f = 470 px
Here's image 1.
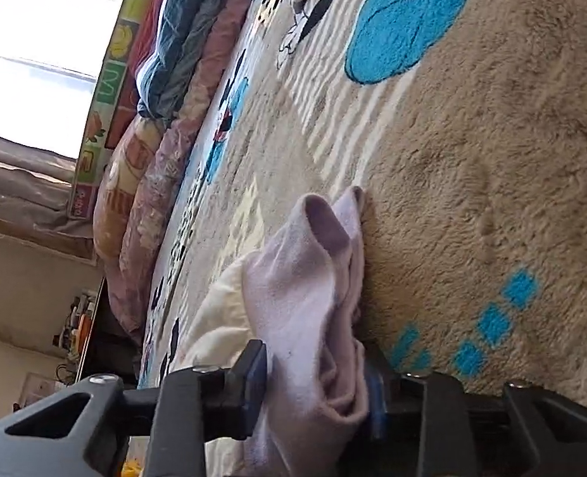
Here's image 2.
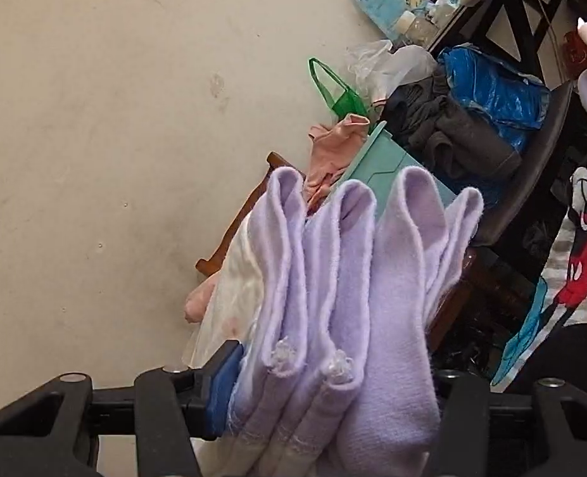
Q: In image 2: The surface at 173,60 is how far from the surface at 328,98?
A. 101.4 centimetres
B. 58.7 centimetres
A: B
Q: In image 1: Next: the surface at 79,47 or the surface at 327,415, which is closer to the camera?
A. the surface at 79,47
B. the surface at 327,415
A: B
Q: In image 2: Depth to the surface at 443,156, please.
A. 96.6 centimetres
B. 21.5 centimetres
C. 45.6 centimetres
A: A
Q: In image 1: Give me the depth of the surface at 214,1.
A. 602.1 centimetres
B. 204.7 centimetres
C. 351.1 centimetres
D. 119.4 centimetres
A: D
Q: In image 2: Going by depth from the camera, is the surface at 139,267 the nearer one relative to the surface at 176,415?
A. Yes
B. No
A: B
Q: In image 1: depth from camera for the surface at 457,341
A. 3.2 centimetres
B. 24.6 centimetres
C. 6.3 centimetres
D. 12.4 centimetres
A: D
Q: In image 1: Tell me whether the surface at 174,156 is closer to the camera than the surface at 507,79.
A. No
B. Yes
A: A
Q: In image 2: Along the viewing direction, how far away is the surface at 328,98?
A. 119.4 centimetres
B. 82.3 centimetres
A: A
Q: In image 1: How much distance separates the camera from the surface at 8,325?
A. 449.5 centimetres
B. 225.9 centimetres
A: B
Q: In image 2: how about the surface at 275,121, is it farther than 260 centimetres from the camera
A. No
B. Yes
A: A
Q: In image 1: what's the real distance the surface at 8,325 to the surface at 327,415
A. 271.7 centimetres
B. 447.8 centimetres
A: A
